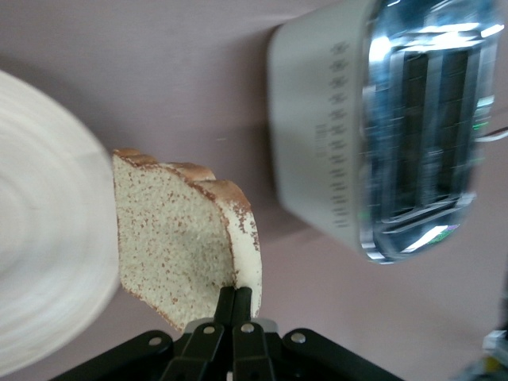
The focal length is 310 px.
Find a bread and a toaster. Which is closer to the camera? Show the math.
Bread: at (189, 242), depth ≈ 17.2 cm
Toaster: at (382, 93), depth ≈ 23.2 cm
Depths: 17.2 < 23.2
Closer to the camera: bread
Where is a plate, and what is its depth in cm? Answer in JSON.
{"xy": [59, 250], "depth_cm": 31.6}
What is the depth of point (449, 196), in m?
0.310
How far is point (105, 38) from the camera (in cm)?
29.5
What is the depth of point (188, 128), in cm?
35.2
